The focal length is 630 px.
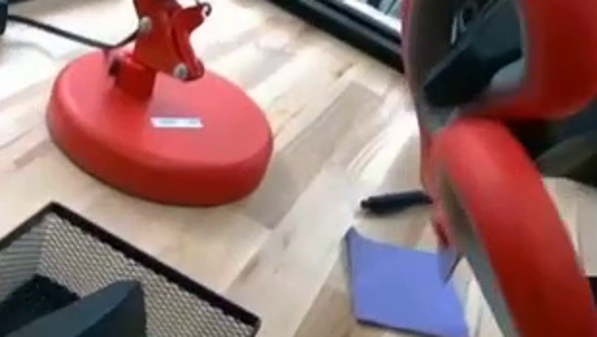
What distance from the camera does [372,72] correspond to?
69.0 centimetres

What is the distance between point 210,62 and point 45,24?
0.14m

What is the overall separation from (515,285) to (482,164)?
0.01m

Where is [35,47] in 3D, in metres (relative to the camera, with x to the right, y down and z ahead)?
(-0.195, -0.090, 0.473)

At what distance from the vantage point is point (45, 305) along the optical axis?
0.29m

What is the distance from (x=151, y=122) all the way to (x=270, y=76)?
0.668 feet

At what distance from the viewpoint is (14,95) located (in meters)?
0.41

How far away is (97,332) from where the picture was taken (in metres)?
0.09

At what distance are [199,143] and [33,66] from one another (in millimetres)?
147

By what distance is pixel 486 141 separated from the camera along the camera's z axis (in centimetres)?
7.7

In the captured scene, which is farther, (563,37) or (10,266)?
(10,266)

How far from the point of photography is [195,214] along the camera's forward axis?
38.6cm

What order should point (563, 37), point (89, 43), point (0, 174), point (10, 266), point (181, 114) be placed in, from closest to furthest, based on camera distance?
point (563, 37), point (10, 266), point (0, 174), point (181, 114), point (89, 43)

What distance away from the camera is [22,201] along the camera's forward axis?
0.34 metres

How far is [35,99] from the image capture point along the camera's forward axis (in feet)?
1.38

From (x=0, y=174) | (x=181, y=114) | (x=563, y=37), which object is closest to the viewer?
(x=563, y=37)

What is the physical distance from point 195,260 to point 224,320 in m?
0.09

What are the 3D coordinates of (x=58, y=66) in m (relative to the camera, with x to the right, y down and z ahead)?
(-0.174, -0.074, 0.463)

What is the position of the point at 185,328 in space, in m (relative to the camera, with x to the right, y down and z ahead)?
(-0.050, 0.071, 0.275)

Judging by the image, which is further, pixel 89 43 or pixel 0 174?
pixel 89 43

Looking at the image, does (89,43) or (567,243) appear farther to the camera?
(89,43)

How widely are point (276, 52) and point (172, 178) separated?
0.950ft

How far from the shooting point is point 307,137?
0.52 metres
